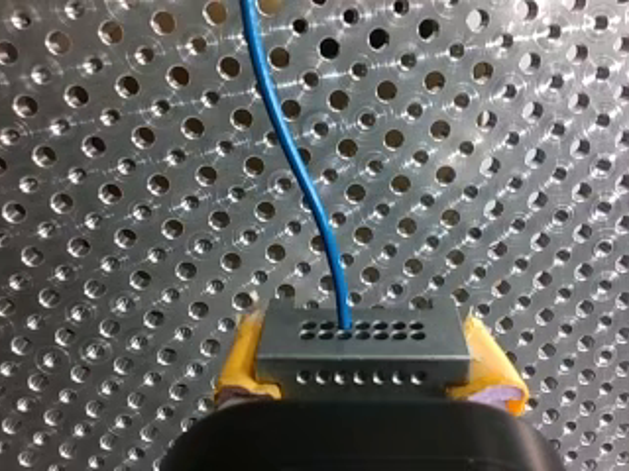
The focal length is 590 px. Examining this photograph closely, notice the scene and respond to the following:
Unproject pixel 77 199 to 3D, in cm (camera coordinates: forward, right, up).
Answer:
(25.4, -9.8, 1.5)

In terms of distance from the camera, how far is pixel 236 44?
235 millimetres

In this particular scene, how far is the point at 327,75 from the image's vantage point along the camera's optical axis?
24.0cm

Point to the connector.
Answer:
(362,354)

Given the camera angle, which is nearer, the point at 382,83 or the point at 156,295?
the point at 382,83

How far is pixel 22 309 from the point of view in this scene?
270mm

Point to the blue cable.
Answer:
[295,167]

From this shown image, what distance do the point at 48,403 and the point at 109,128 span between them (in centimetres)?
13.6

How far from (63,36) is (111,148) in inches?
1.74

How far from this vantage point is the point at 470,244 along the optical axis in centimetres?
26.7

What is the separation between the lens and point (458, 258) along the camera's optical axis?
27.4 cm

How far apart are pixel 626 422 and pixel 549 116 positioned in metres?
0.177

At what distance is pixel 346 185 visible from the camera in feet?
0.840

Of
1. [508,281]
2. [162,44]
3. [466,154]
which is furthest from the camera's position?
[508,281]

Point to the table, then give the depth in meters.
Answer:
(574,197), 0.262 meters

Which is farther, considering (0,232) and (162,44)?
(0,232)

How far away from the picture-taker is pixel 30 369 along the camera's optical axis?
280 millimetres

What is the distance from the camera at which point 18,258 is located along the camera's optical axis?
0.262m

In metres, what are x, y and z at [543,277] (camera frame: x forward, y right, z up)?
(0.279, 0.110, -0.020)

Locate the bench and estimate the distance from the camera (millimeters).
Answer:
(83, 197), 254 millimeters

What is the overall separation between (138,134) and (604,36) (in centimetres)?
19.5
